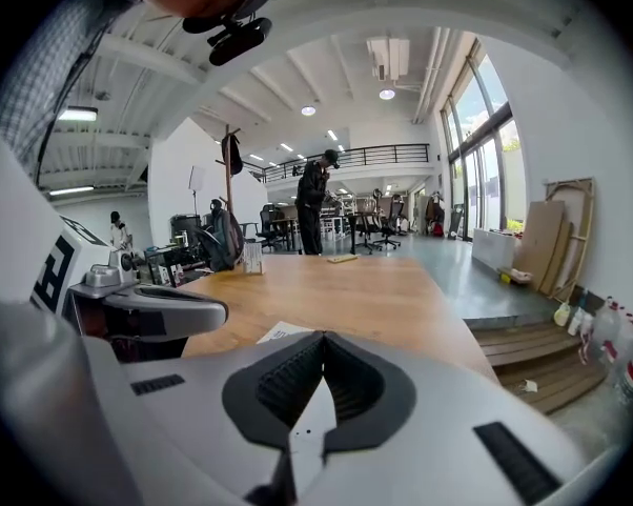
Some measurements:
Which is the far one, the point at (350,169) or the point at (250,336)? point at (350,169)
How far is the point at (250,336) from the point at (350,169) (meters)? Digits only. 6.08
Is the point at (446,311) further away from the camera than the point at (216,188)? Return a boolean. false
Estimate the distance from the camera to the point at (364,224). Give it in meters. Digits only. 2.77
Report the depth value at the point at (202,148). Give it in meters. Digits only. 2.74
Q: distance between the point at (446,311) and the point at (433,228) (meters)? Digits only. 5.02
